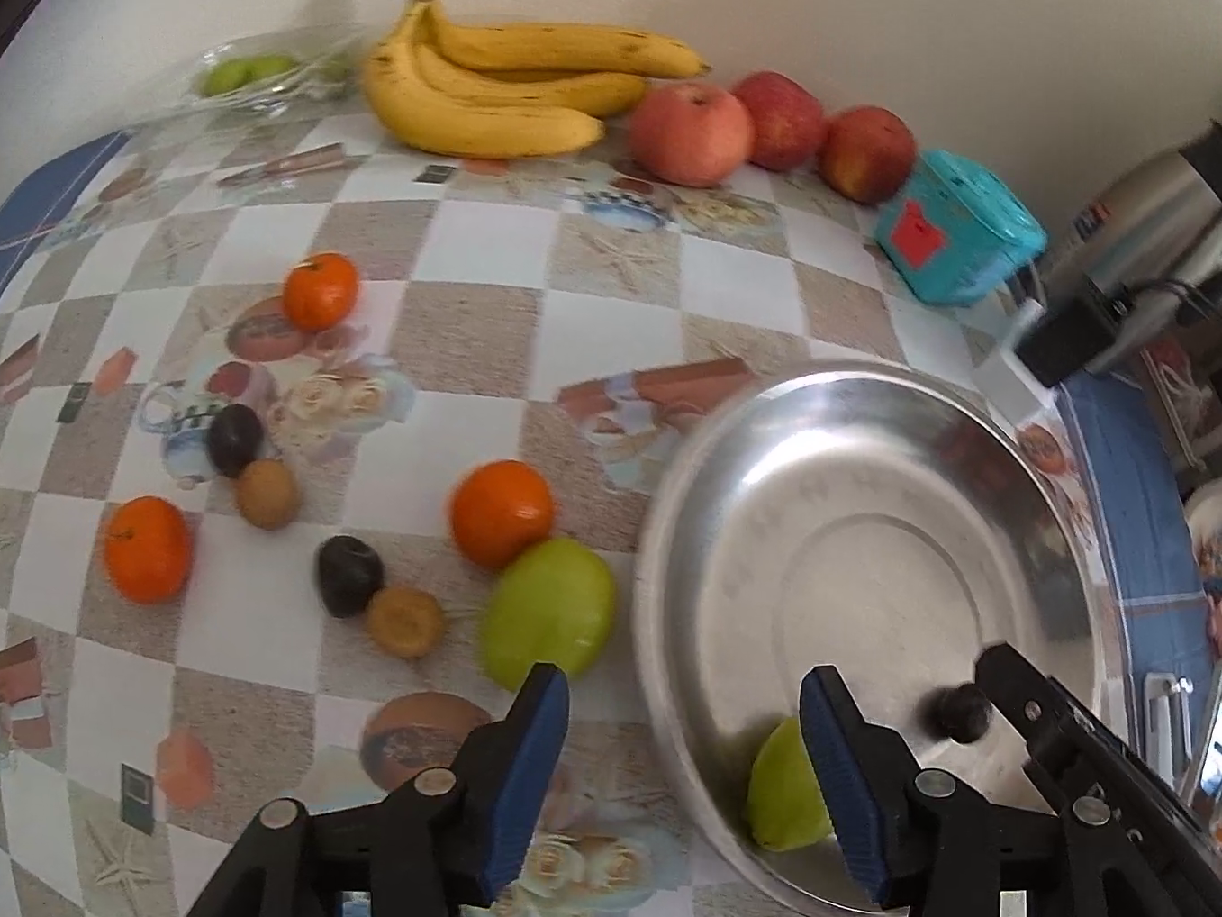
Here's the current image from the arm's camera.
Operator: Which sits further from the lens, the bowl seen at (846, 515) or the green fruit seen at (551, 609)?
Robot: the bowl
Operator: How wide must the gripper open to fit around the green fruit seen at (551, 609) (centimeters)?
Robot: roughly 3.6 cm
Operator: Would a 2 cm slot accommodate the orange seen at (501, 507) widthwise? (yes/no)
Robot: no
Operator: camera to the small brown fruit seen at (266, 491) distance pls
Answer in centimeters.
Robot: roughly 15.1 cm
